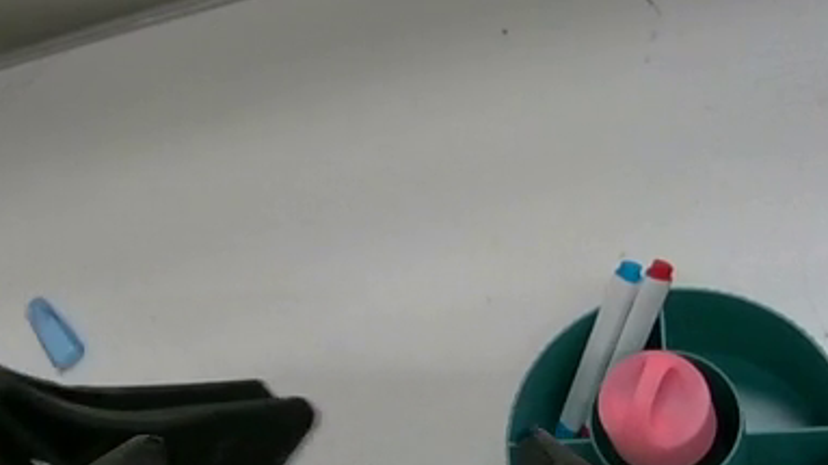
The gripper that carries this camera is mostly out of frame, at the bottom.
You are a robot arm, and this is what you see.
To be in line with the pink eraser, the fingertips should slide 11.3 centimeters to the right.
Depth-wise, along the approach, the pink eraser lies in front of the fingers by 10.3 centimeters.
